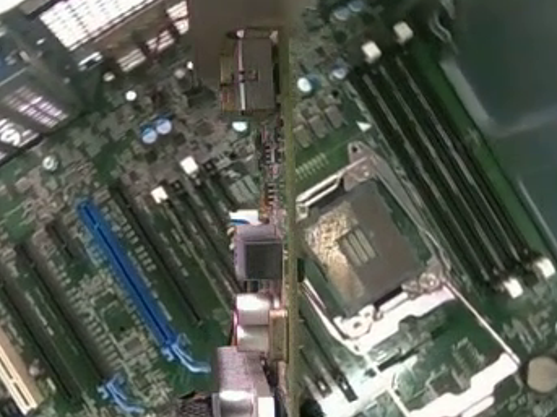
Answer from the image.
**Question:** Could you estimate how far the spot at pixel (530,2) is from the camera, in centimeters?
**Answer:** 25.4 centimeters.

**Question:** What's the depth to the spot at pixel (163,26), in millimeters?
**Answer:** 333 millimeters.

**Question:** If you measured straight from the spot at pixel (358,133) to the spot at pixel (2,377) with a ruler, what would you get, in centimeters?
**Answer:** 23.4 centimeters.

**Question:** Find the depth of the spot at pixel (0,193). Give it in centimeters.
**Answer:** 34.2 centimeters.

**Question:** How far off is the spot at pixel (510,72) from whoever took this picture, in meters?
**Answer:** 0.304 meters.

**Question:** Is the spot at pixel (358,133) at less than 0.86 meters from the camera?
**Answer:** Yes.

